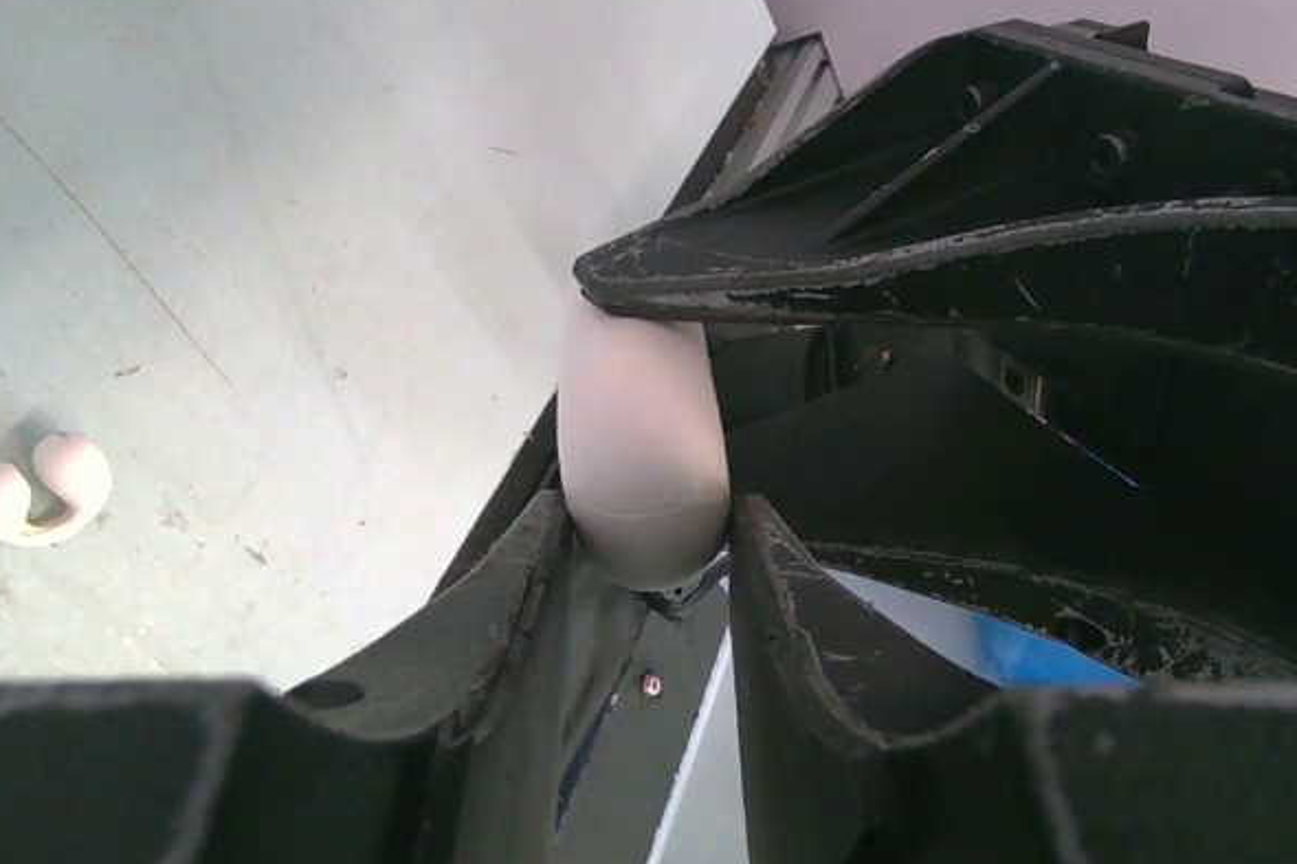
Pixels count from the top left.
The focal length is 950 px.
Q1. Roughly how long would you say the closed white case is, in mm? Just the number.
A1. 39

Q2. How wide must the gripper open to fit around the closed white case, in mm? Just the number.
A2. 23

